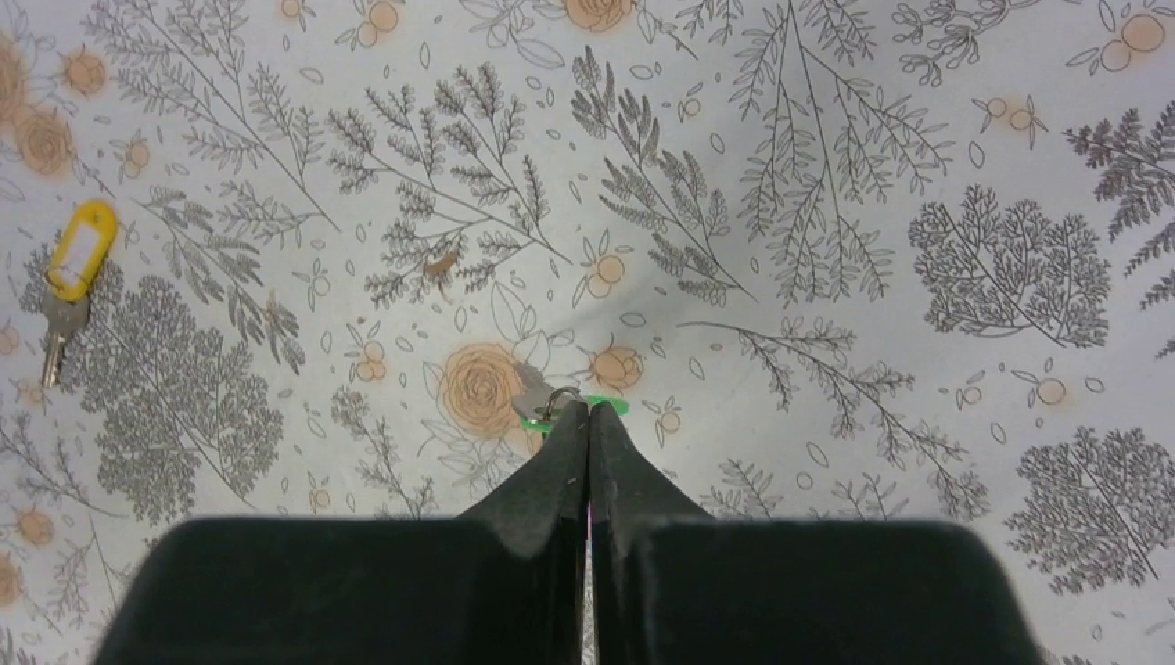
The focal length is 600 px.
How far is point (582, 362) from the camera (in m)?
0.240
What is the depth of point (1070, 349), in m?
0.209
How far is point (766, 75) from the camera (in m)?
0.218
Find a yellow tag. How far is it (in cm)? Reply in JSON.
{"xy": [92, 229], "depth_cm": 27.2}
